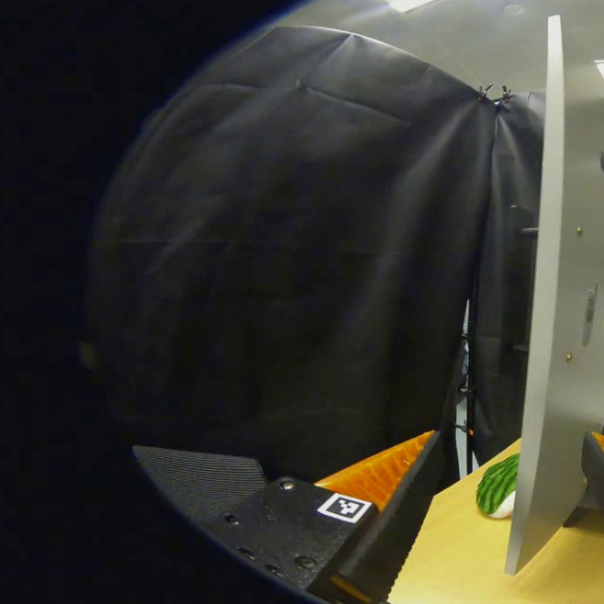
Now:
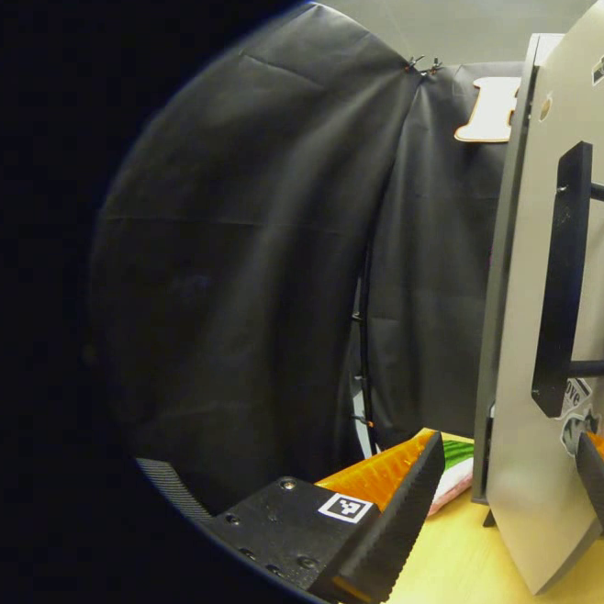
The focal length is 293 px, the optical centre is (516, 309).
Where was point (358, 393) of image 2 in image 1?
[461, 404]
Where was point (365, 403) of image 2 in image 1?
[468, 413]
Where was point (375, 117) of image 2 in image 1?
[465, 149]
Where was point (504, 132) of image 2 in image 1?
hidden
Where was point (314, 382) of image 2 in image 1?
[423, 391]
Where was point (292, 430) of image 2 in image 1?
[396, 433]
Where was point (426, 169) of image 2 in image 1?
[520, 197]
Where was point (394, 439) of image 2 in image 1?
[491, 447]
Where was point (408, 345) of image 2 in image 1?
[513, 360]
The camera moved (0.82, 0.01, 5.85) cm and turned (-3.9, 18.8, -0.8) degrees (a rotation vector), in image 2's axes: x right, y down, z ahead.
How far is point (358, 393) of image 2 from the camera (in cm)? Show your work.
Same point in image 1: (461, 404)
Lens distortion: too large to triangulate
Estimated depth ≈ 73.1 cm
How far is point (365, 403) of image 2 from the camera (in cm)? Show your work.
Same point in image 1: (468, 413)
Lens distortion: too large to triangulate
Estimated depth ≈ 70.9 cm
